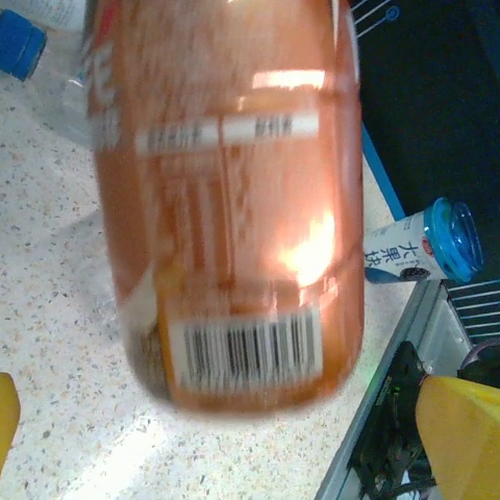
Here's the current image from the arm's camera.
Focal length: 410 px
Would pulling the blue-capped bottle at column 21, row 49 to the left bring it closer to the centre of the photo?
Answer:
no
If the blue-capped bottle at column 21, row 49 and the blue-labelled bottle at column 433, row 244 were towed in a line straight toward the camera, would the blue-labelled bottle at column 433, row 244 be in front?
Answer:
no
Which way, left or right, should the view swing so the shot moves off the blue-capped bottle at column 21, row 49 and onto the blue-labelled bottle at column 433, row 244?
Answer:
right
If the blue-labelled bottle at column 433, row 244 were slid sideways to the nearer side edge of the photo, which edge would it reach, left or right?
Answer:
right
